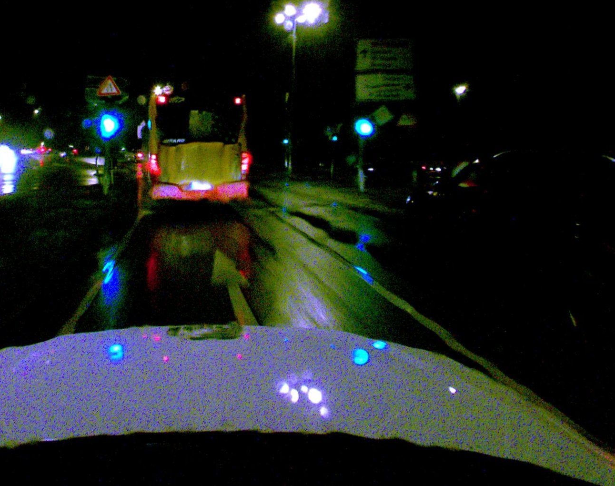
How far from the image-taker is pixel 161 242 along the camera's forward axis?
1072 centimetres

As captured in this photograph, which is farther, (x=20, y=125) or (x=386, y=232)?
(x=386, y=232)

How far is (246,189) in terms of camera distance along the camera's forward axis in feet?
37.0

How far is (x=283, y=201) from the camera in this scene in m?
14.1

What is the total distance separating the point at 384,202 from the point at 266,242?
22.2ft

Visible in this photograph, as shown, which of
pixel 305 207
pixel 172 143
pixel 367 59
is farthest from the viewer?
pixel 367 59

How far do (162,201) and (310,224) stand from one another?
3.59 meters

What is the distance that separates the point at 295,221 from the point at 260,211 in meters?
1.66

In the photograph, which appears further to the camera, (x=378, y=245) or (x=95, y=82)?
(x=95, y=82)

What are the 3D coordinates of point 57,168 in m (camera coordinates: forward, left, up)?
(5.63, 3.30, 0.90)

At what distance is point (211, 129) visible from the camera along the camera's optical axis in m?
10.7

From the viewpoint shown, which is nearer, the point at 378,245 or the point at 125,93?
the point at 378,245

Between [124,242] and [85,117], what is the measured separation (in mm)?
9506

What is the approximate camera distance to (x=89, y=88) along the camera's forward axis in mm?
14348

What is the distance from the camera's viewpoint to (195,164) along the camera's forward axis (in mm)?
10710

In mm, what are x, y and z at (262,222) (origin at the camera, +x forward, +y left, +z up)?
(10004, 941, 390)

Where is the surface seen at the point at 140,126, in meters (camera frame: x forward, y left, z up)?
(52.77, 20.04, 13.62)

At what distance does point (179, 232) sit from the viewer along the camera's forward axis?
1086 centimetres

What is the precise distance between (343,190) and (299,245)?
35.2 feet

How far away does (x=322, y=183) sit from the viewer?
68.5 ft

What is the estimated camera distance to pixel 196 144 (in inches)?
417

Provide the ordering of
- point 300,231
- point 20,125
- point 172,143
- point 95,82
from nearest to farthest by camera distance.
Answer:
point 20,125
point 300,231
point 172,143
point 95,82

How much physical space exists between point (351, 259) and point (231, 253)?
5.05 meters
